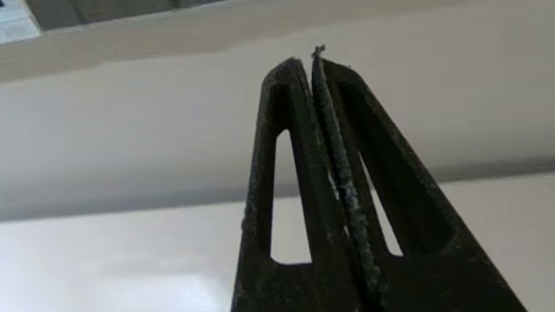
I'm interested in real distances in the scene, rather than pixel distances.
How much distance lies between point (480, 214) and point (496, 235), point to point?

1.9 centimeters

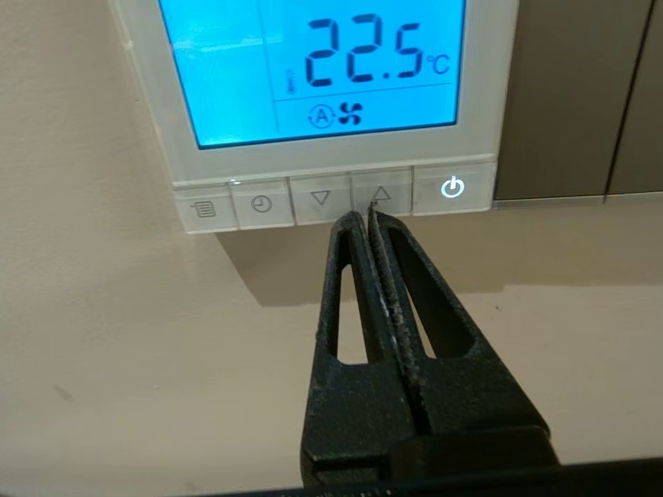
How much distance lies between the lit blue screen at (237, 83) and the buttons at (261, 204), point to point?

3.3 centimeters

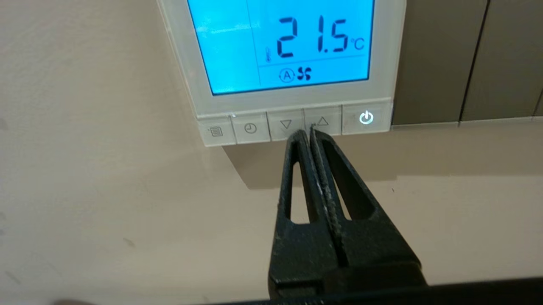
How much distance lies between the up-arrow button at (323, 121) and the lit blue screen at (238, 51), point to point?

4.7 centimeters

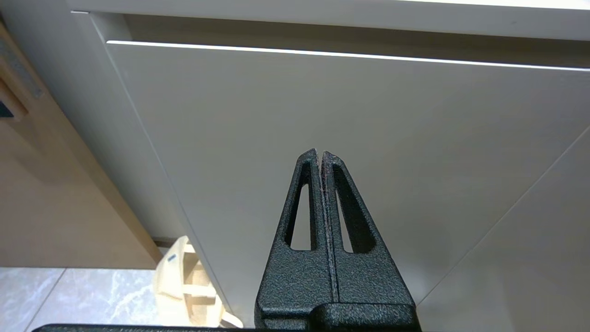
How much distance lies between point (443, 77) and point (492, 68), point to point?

3.1 centimeters

